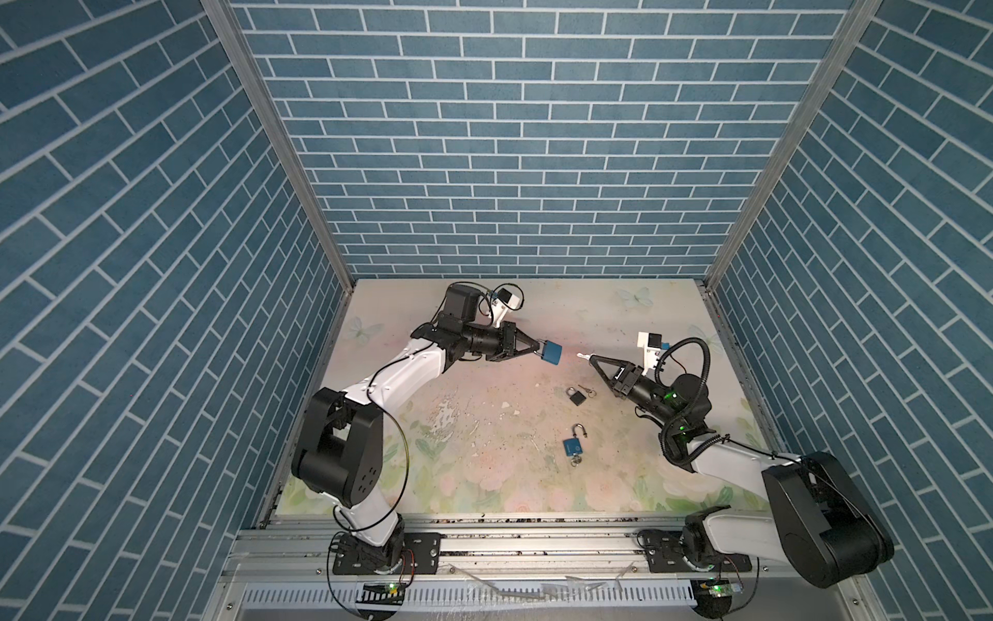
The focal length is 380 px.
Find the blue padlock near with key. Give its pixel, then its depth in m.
(572, 446), 0.883 m
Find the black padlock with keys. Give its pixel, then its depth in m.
(577, 397), 0.976 m
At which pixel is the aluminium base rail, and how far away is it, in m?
(494, 568), 0.746 m
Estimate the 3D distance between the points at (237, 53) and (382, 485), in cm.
93.0
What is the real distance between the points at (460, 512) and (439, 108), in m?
0.89
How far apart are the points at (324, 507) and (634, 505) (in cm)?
66.5
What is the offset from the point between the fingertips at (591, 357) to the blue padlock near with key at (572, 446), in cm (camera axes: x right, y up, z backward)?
-2.7, -21.7, -8.5
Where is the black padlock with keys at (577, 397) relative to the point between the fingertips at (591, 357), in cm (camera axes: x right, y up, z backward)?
0.0, -12.1, -17.8
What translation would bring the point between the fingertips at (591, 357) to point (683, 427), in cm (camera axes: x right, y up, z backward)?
14.2, -11.2, 11.7
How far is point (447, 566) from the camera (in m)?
0.74
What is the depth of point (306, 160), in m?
0.95
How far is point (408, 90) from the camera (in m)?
0.83
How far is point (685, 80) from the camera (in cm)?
81.4
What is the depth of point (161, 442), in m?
0.60
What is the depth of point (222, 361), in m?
0.73
